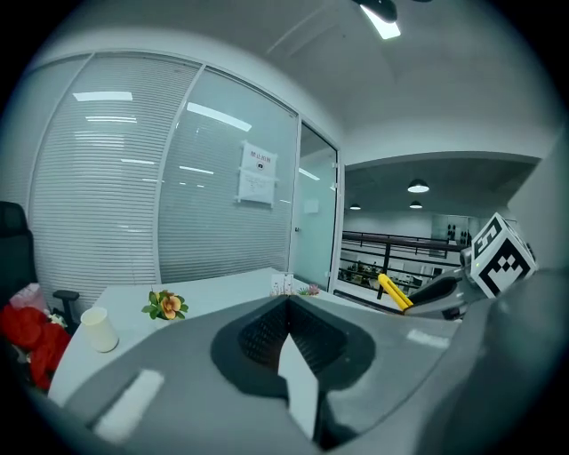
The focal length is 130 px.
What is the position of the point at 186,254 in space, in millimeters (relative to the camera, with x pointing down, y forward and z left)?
(156, 727, 627)

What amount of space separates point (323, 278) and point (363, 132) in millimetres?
2378

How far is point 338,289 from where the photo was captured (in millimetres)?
1934

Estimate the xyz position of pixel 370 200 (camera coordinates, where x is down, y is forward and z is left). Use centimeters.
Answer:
(-118.8, 481.5, -338.9)

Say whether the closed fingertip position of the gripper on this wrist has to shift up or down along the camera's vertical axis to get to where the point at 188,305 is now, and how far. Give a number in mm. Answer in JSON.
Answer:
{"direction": "down", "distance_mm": 231}

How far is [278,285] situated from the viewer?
19.61 inches

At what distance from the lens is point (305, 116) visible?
4.146ft

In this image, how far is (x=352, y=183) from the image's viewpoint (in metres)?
4.808

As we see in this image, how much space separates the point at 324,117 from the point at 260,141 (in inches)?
47.81

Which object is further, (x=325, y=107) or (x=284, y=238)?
(x=325, y=107)

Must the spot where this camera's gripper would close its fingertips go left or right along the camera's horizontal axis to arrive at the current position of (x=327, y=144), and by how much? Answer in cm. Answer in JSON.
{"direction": "right", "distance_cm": 58.9}

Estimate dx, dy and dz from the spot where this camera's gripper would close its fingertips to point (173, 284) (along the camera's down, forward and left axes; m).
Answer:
(0.215, 0.406, 0.553)

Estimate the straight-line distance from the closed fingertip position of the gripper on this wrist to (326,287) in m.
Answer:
2.091

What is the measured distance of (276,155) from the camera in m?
1.087

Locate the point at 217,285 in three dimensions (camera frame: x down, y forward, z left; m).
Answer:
(0.276, 0.595, 0.338)

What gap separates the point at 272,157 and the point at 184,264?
1048 mm

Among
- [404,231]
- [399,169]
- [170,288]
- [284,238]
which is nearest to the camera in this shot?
[170,288]

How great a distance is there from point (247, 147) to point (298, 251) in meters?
1.845

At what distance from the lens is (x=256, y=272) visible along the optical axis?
2.742 feet

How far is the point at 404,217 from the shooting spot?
4191 millimetres

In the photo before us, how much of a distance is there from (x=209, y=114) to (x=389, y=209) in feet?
18.912

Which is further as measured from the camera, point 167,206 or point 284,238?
point 284,238

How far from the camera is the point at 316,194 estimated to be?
206.2cm

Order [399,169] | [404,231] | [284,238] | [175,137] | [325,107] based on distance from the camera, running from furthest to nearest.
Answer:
[404,231]
[399,169]
[325,107]
[284,238]
[175,137]

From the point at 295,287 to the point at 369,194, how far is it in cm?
552.2

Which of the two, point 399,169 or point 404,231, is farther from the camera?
point 404,231

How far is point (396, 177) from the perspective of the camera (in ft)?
11.904
